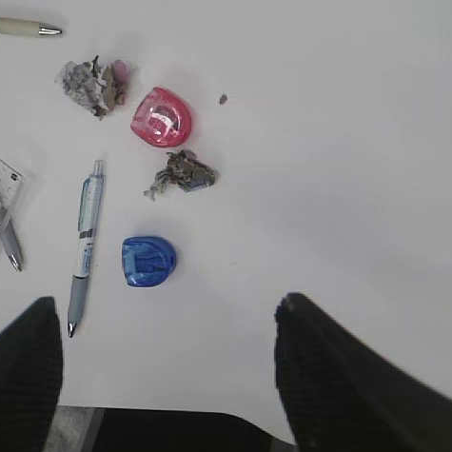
The pink pencil sharpener located at column 161, row 123 is the target; the vertical direction the blue pencil sharpener located at column 147, row 256 needs to travel in the image is up.
For it to be horizontally centred in the picture, the blue pencil sharpener located at column 147, row 256 would have to travel to the right.
